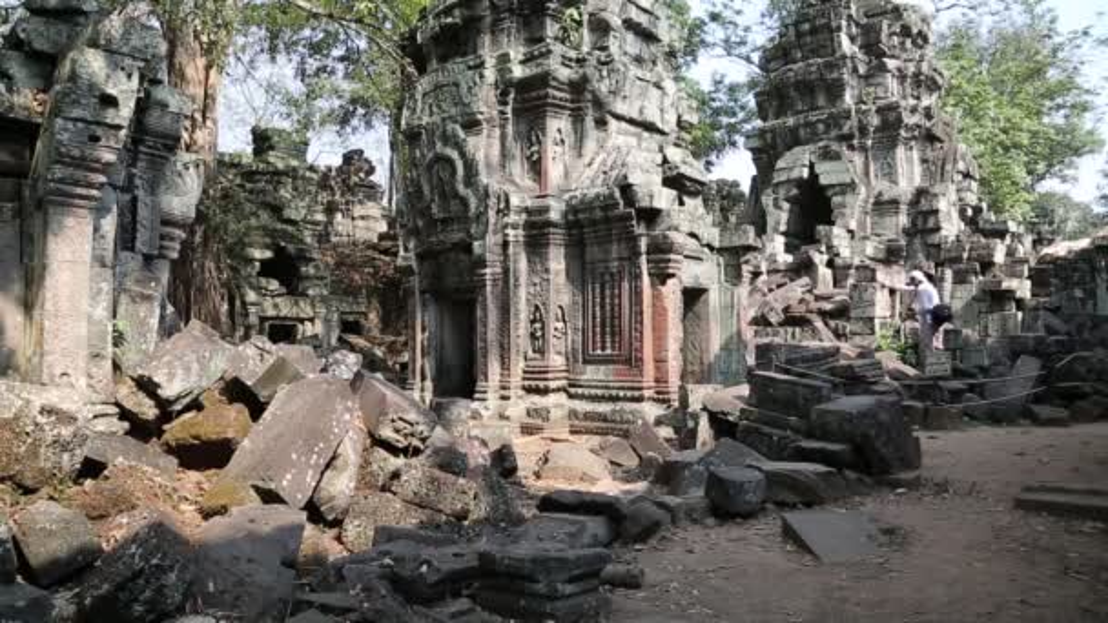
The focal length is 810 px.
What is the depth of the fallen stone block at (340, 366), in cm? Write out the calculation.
Edge pixels: (324, 364), (362, 364)
Physical size ≈ 29.9 cm
Apparent size = 362 − 324 = 38 px
Depth = focal length × physical size / apparent size = 810 × 29.9 / 38 = 637.3 cm
